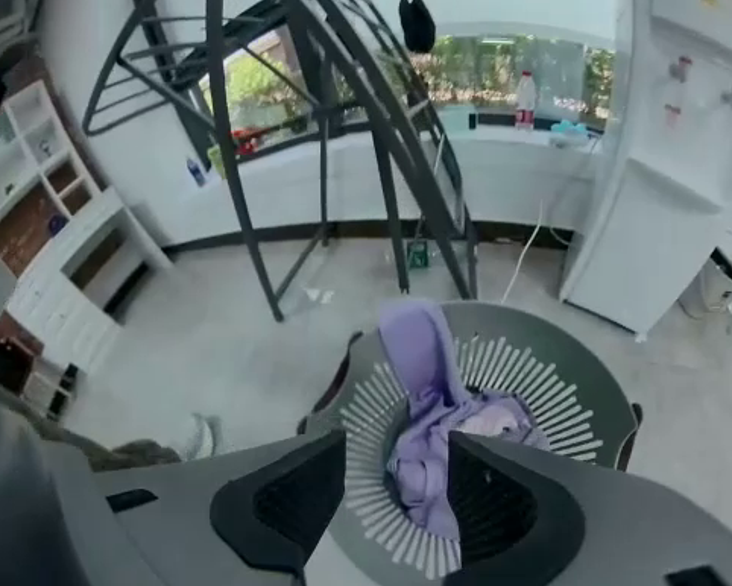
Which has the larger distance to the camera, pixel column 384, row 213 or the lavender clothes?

pixel column 384, row 213

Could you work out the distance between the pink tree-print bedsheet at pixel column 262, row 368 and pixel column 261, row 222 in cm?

I don't see the pink tree-print bedsheet anywhere in the frame.

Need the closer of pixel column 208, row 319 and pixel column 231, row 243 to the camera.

pixel column 208, row 319

